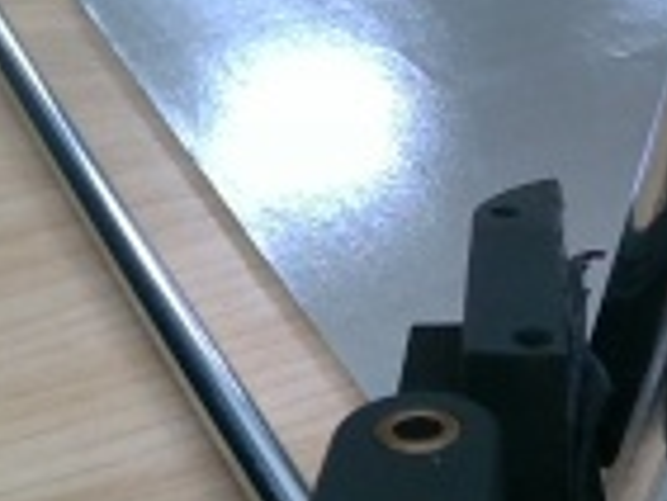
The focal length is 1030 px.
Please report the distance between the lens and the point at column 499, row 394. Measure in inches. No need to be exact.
3

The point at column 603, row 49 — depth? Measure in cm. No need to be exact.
30

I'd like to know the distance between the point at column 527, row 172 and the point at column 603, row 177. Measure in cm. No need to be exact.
2

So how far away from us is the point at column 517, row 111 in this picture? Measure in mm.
276

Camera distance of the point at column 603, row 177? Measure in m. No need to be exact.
0.26

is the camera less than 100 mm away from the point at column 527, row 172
No

